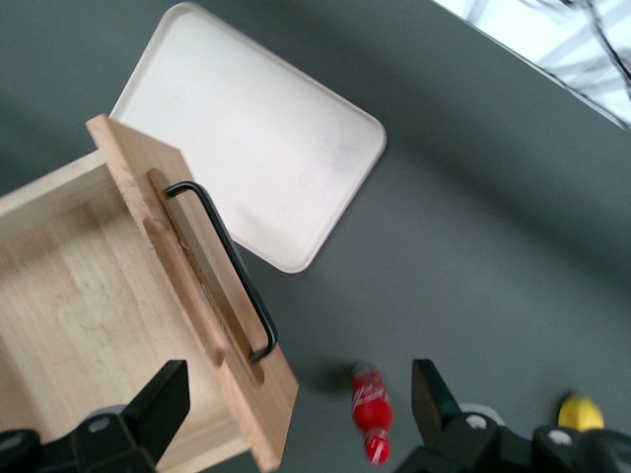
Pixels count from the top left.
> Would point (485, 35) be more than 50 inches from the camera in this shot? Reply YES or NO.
NO
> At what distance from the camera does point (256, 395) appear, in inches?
12.3 inches
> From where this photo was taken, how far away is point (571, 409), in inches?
22.4 inches
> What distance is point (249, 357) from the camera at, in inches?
12.8 inches
